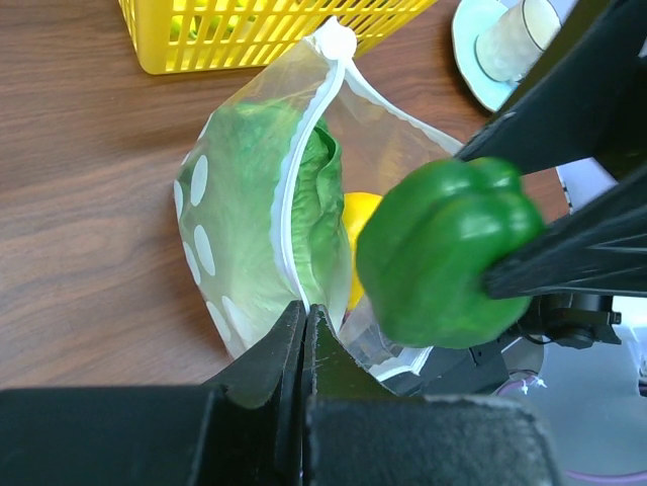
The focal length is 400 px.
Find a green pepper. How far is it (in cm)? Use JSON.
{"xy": [445, 254], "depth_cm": 14.5}
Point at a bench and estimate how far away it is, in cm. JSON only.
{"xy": [92, 254], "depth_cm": 33.0}
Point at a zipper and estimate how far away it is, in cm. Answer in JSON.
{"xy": [286, 193], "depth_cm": 14.6}
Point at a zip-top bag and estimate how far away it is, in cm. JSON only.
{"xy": [217, 233], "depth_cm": 20.2}
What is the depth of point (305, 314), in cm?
13.0
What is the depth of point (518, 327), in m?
0.525
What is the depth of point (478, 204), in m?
0.144
